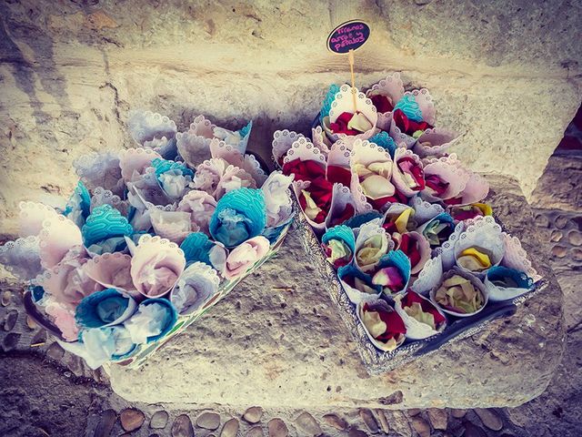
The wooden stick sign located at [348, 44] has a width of 2.2 inches.
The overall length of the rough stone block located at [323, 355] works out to 29.0 inches.
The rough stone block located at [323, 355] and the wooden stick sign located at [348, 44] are 19.4 inches apart.
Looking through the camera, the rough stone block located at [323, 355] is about 39.8 inches away.
